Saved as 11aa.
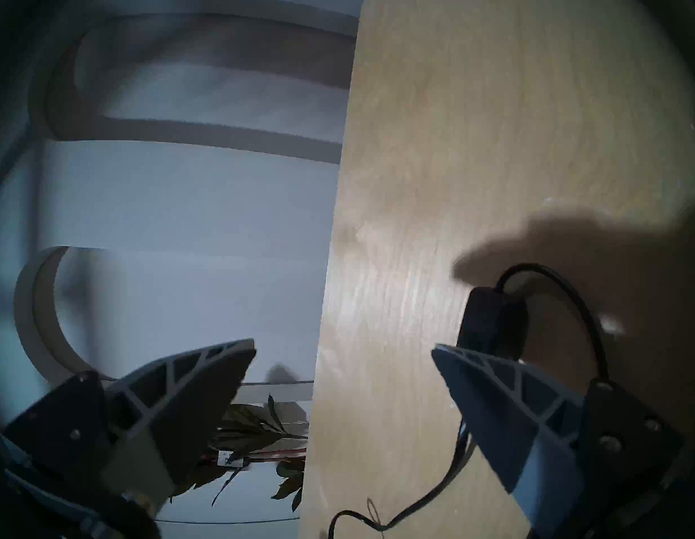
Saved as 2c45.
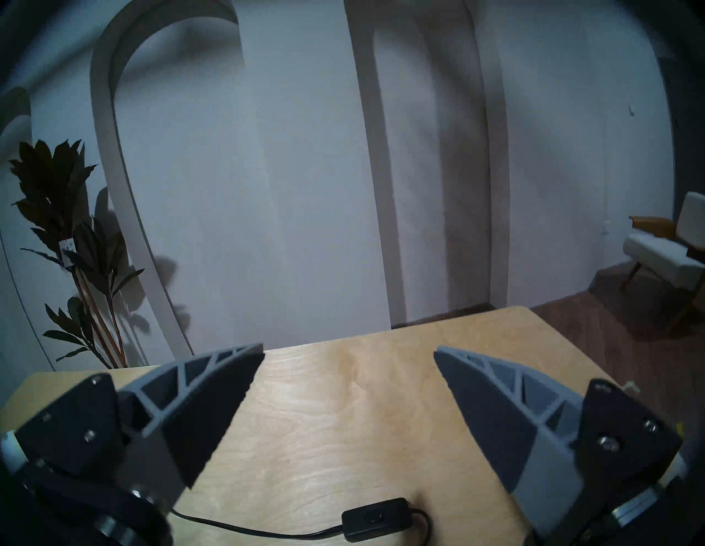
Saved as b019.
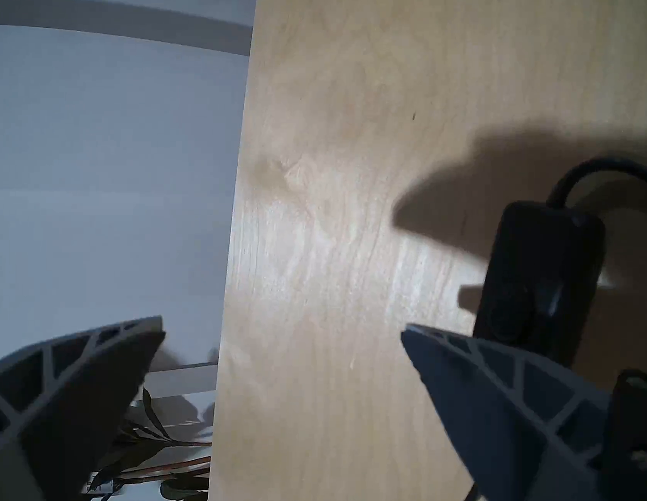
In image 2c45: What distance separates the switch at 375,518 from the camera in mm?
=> 195
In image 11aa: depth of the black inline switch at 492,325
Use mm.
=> 107
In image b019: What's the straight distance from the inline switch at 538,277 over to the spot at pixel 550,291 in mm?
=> 5
